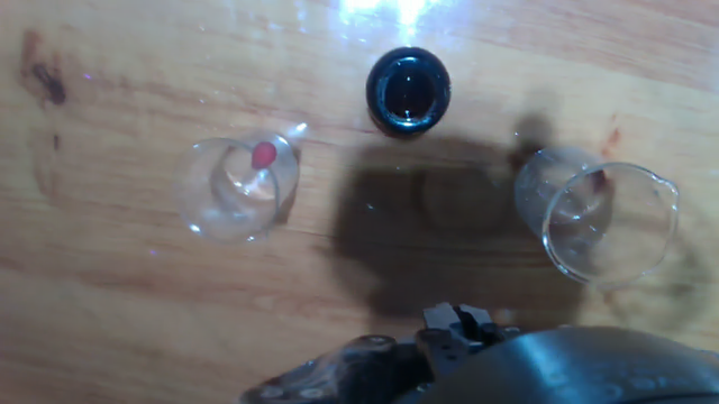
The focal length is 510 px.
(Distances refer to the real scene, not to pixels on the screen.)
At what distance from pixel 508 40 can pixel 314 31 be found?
147 millimetres

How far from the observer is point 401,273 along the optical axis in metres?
0.440

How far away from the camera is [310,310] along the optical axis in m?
0.454

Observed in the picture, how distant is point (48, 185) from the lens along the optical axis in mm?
434

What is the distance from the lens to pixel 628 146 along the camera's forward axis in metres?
0.401

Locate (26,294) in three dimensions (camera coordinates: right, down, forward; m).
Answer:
(-0.310, 0.081, 0.465)

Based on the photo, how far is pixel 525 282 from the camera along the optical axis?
1.432ft

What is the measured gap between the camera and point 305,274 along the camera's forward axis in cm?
44.5

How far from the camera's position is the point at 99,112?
414mm

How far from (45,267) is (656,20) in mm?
541

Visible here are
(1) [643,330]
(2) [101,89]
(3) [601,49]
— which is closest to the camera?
(3) [601,49]

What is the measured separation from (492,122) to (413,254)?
0.127 metres

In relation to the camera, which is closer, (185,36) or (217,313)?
(185,36)

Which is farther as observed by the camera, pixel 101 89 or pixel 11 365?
pixel 11 365

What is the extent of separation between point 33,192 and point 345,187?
268mm

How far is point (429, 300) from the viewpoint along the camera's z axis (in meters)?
0.446

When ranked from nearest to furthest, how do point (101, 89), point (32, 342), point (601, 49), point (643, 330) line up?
point (601, 49) → point (101, 89) → point (643, 330) → point (32, 342)

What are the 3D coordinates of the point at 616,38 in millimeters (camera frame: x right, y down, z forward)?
(185, -124, 379)

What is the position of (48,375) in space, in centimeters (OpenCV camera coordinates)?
(-30.4, 16.3, 48.7)

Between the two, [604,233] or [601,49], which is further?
[604,233]

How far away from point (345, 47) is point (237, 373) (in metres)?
0.308

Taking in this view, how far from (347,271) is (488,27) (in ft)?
0.744

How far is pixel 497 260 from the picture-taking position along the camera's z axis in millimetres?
433
